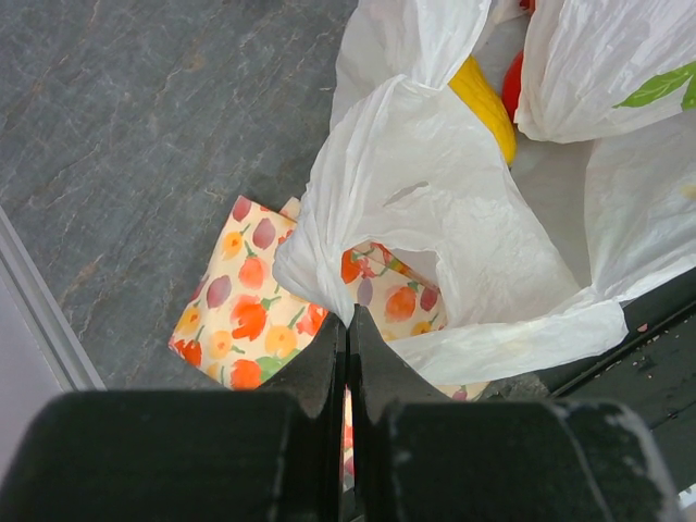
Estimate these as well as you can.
* **depth to the spot at pixel (631, 186):** 0.251m.
* **Euclidean distance the spot at pixel (589, 313) to the spot at pixel (89, 374):** 0.450m.
* **the spot at pixel (89, 374) z distance from camera:** 0.427m.
* **measured depth of the spot at pixel (185, 121):** 0.433m.
* **camera proximity the spot at pixel (52, 221) vs the spot at pixel (335, 174):** The spot at pixel (335, 174).
* **camera range to the spot at pixel (589, 313):** 0.202m.
* **depth of the spot at pixel (373, 404):** 0.071m.
* **direct distance the spot at pixel (373, 404)–the spot at pixel (631, 186):** 0.252m.
